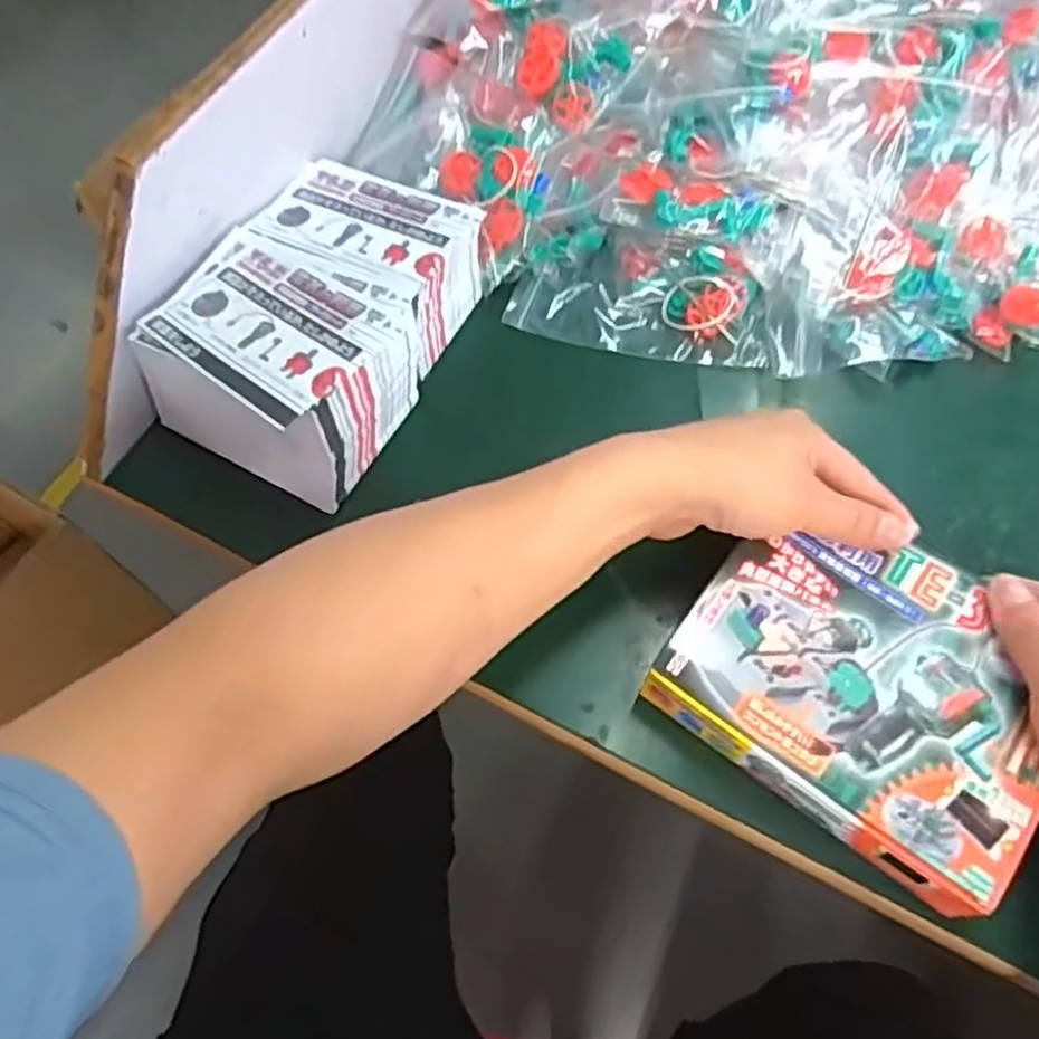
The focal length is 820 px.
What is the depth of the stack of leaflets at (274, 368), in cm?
46.5
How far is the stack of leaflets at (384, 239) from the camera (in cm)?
51.4
